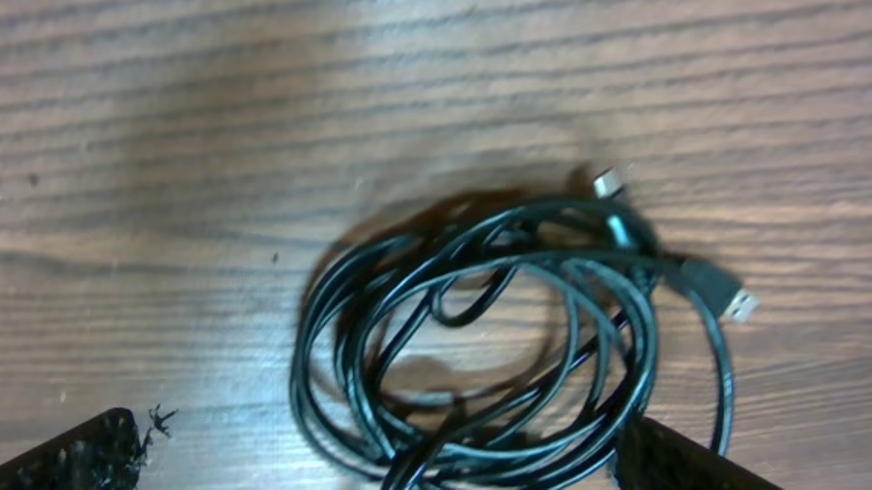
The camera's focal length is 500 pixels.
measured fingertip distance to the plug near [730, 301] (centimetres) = 16
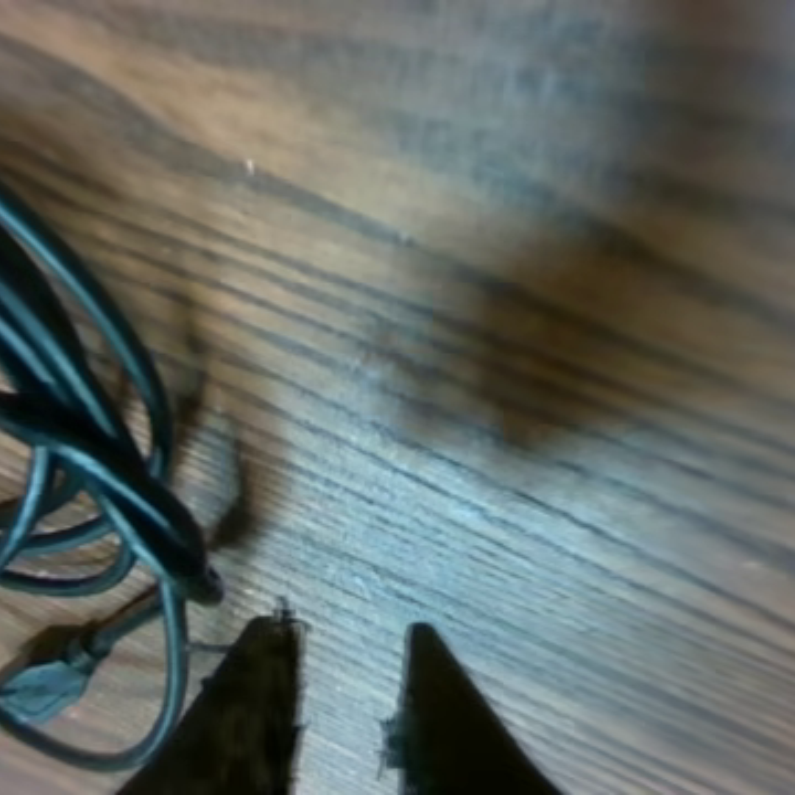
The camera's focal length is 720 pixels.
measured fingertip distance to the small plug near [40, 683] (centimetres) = 11
